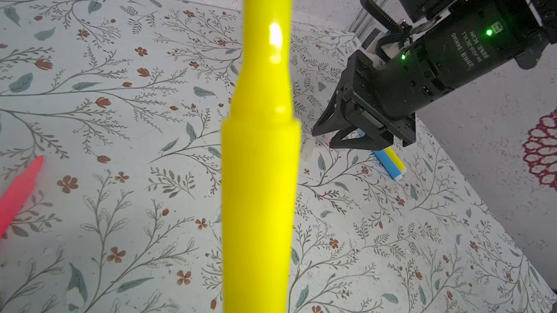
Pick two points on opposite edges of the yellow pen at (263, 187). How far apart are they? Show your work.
Physical size ~ 1.5 cm
Endpoints: (221, 187), (296, 187)
Size in pixels = 296 - 221 = 75 px
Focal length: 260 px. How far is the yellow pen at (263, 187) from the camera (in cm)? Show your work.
Depth = focal length * physical size / size in pixels = 260 * 1.5 / 75 = 5.2 cm
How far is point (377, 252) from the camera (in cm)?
35.5
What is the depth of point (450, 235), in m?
0.441
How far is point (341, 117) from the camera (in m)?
0.290
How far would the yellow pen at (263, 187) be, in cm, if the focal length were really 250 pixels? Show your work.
Depth = focal length * physical size / size in pixels = 250 * 1.5 / 75 = 5.0 cm
